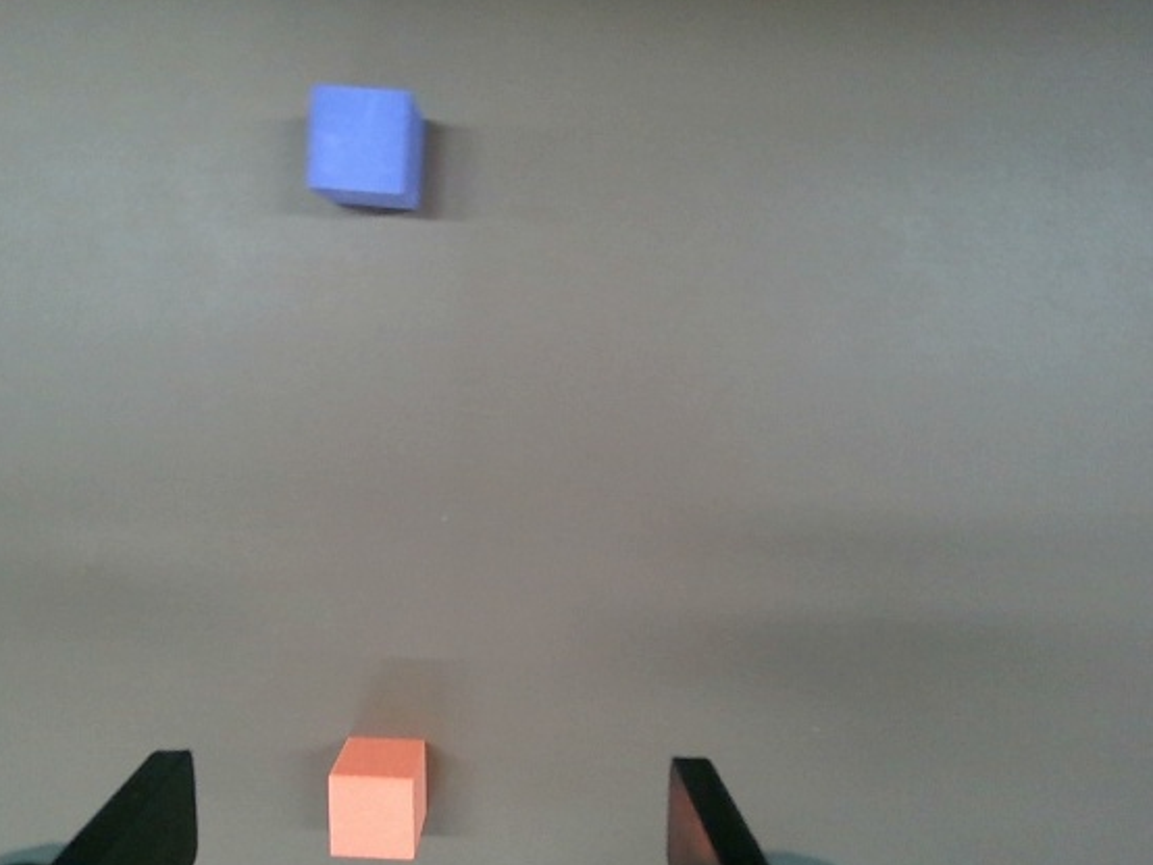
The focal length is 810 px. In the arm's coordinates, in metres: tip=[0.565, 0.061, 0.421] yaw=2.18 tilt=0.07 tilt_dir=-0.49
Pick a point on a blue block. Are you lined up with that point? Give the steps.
Blue block: at (365, 148)
Spot straight below the gripper: (506, 478)
Error right in the image ≈ -0.080 m
Error up in the image ≈ 0.210 m
Image right, in the arm's axes = (cos(yaw), sin(yaw)) = (cos(2.18), sin(2.18)) = (-0.572, 0.820)
Image up, in the arm's axes = (-sin(yaw), cos(yaw)) = (-0.820, -0.572)
Move = error right × image right + error up × image up = -0.080 × (-0.572, 0.820) + 0.210 × (-0.820, -0.572) = (-0.126, -0.186) m
Target = tip + move = (0.565, 0.061) + (-0.126, -0.186) = (0.439, -0.125) m
Distance to move = √((-0.126)² + (-0.186)²) = 0.225 m
Lined up (within 0.02 m)? 0.225 ≥ 0.02, so no
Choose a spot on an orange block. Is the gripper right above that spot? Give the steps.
Orange block: at (377, 776)
Spot straight below the gripper: (506, 478)
Error right in the image ≈ -0.090 m
Error up in the image ≈ -0.204 m
Image right, in the arm's axes = (cos(yaw), sin(yaw)) = (cos(2.18), sin(2.18)) = (-0.572, 0.820)
Image up, in the arm's axes = (-sin(yaw), cos(yaw)) = (-0.820, -0.572)
Move = error right × image right + error up × image up = -0.090 × (-0.572, 0.820) + (-0.204) × (-0.820, -0.572) = (0.219, 0.043) m
Target = tip + move = (0.565, 0.061) + (0.219, 0.043) = (0.784, 0.104) m
Distance to move = √(0.219² + 0.043²) = 0.223 m
Lined up (within 0.02 m)? 0.223 ≥ 0.02, so no
